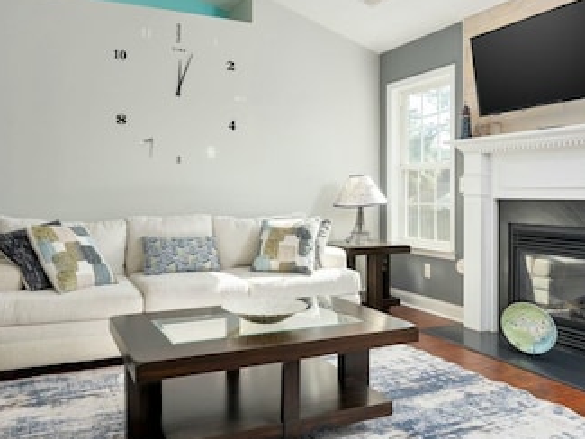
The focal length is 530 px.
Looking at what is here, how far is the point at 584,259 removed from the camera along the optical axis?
3.40 metres

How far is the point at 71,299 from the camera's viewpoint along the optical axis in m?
3.07

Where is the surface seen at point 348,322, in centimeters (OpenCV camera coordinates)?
(24, 45, 235)

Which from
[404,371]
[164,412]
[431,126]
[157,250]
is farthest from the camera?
[431,126]

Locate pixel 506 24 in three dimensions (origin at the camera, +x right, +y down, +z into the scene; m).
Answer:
(1.49, -1.37, 3.73)

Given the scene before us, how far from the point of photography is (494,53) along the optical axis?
11.9ft

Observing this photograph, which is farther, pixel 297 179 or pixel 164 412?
pixel 297 179

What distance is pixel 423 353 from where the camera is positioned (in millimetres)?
3440

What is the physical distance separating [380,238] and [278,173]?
1.20m

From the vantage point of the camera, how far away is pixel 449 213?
4511mm

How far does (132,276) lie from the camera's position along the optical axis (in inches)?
147

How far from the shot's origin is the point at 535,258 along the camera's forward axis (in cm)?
374

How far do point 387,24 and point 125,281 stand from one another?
119 inches

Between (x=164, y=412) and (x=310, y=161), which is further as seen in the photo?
(x=310, y=161)

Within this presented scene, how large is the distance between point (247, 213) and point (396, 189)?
1.47m

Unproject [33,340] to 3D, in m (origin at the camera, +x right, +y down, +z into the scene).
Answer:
(-1.46, 0.68, 2.97)

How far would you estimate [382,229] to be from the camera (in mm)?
5210

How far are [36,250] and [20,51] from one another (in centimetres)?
157

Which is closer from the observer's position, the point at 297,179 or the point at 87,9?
the point at 87,9

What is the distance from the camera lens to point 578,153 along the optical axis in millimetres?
3273

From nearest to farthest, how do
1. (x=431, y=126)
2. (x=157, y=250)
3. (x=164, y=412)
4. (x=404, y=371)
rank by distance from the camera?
1. (x=164, y=412)
2. (x=404, y=371)
3. (x=157, y=250)
4. (x=431, y=126)

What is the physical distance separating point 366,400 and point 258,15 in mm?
3442

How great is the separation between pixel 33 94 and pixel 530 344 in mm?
3766
